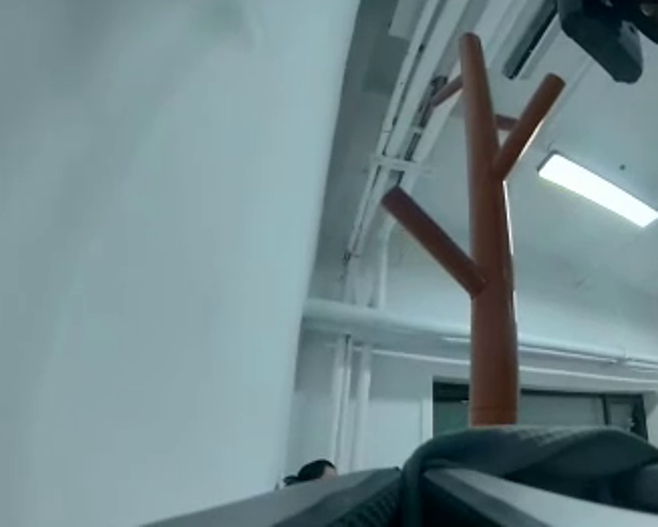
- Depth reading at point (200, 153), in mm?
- 253 millimetres
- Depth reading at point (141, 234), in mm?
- 192 millimetres
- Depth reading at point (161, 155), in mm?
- 198 millimetres
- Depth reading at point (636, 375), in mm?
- 2175 millimetres
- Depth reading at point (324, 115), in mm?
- 1071 millimetres
